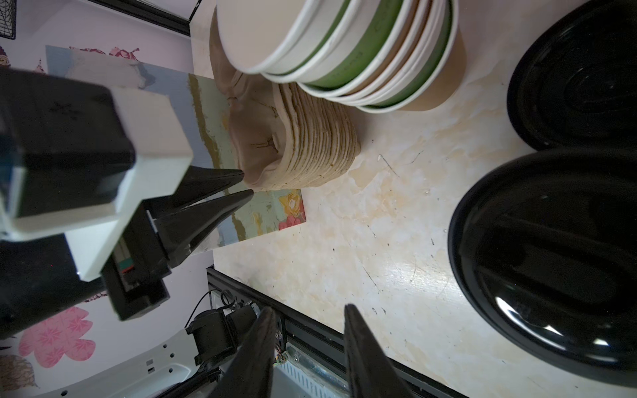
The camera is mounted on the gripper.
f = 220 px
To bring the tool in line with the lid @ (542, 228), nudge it right.
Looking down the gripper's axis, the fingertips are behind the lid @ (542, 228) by 0.01 m.
